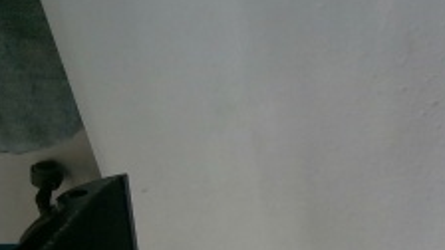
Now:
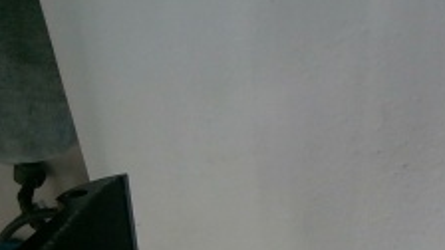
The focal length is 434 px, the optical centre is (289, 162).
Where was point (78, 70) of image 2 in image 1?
[71, 19]
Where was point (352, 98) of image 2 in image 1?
[373, 29]
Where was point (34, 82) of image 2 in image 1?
[35, 59]
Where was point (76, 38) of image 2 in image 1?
out of view
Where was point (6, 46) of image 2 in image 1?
[3, 21]
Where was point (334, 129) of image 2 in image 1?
[355, 67]
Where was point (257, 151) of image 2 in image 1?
[271, 98]
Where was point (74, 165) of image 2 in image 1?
[90, 165]
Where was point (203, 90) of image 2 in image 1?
[208, 32]
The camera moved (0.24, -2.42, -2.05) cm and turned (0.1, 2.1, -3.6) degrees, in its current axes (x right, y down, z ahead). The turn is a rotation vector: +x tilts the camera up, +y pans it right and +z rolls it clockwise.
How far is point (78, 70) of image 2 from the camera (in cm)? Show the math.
Same point in image 1: (71, 19)
Lens distortion: small
With the camera's turn undone = (71, 19) rotated by (-0.1, -2.1, 3.6) degrees = (60, 3)
Shift in y = 3 - 70 = -67 px
Pixels from centre = 3 - 162 = -159 px
Depth = (focal length * move down - pixels from centre * move ahead) / shift = (434 * (-2.42) - (-159) * (-2.05)) / (-67) = (-1050.28 - 325.95) / (-67) = -1376.23 / (-67) = 20.5 cm
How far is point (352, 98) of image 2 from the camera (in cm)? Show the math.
Same point in image 1: (373, 29)
Lens distortion: small
With the camera's turn undone = (373, 29) rotated by (-0.1, -2.1, 3.6) degrees = (365, 36)
Shift in y = 36 - 98 = -62 px
Pixels from centre = 36 - 162 = -126 px
Depth = (focal length * move down - pixels from centre * move ahead) / shift = (434 * (-2.42) - (-126) * (-2.05)) / (-62) = (-1050.28 - 258.3) / (-62) = -1308.58 / (-62) = 21.1 cm
